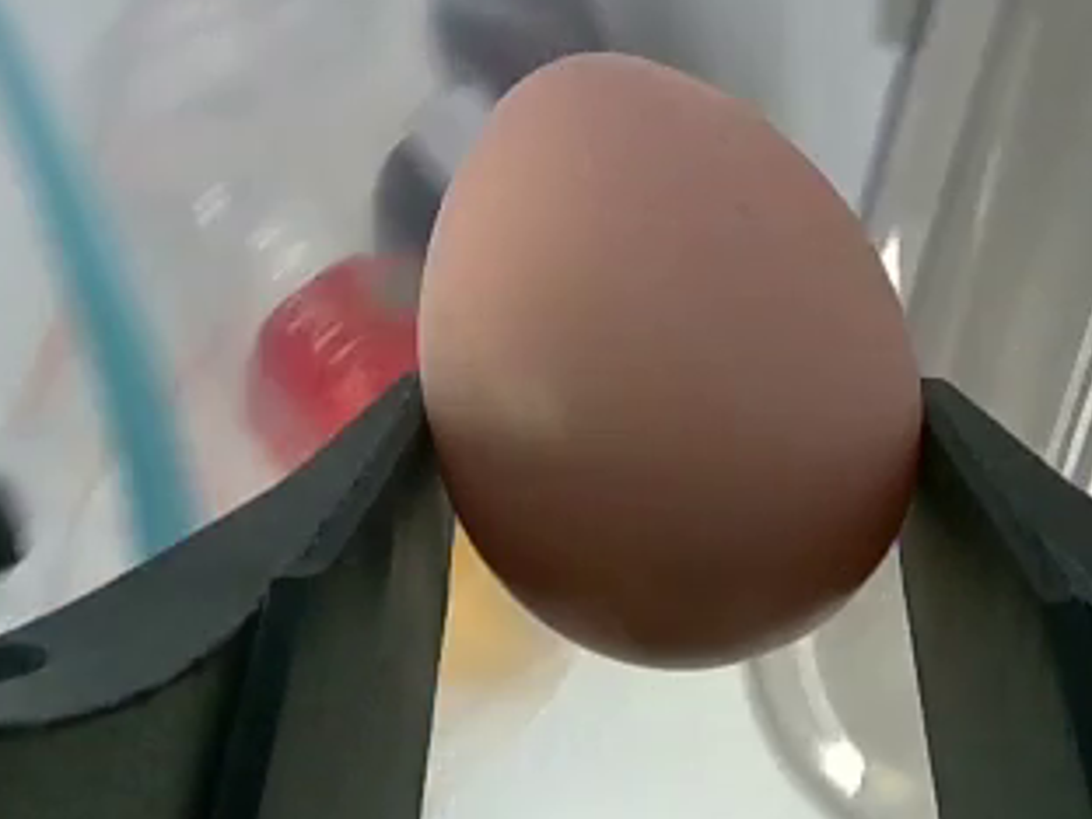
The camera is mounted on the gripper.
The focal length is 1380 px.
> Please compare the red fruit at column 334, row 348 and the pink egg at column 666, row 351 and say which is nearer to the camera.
pink egg
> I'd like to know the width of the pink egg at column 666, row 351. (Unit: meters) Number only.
0.055
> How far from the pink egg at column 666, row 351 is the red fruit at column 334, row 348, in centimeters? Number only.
24.7
